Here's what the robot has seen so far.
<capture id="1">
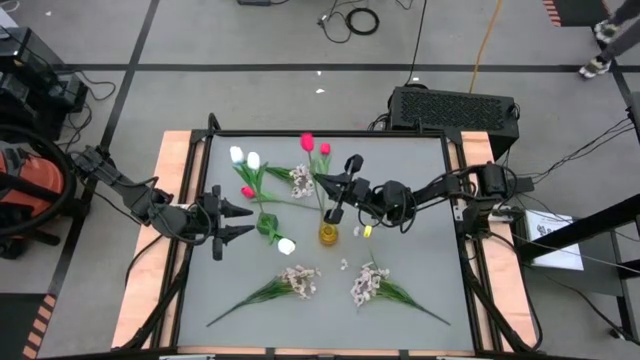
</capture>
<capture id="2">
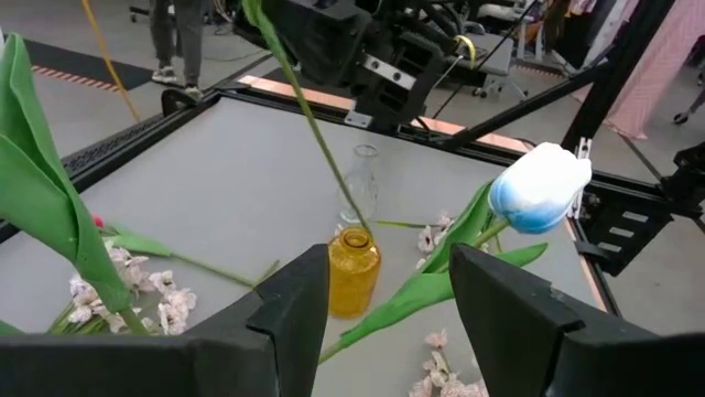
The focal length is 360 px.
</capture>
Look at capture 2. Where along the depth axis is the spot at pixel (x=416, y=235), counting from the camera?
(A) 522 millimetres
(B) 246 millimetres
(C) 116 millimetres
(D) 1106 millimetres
A
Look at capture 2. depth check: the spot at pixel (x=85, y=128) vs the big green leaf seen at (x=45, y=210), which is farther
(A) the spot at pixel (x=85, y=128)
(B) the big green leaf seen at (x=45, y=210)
A
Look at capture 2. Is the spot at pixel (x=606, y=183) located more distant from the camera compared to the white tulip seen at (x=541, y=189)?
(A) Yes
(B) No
A
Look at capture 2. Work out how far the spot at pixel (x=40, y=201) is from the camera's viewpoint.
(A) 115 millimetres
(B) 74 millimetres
A
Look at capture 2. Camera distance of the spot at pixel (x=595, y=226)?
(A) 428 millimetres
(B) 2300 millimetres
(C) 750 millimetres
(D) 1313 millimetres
C
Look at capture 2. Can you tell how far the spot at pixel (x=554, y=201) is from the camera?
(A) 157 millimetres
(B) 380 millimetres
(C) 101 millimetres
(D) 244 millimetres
A
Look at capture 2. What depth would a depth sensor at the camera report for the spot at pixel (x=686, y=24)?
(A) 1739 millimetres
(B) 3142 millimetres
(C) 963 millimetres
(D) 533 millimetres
B
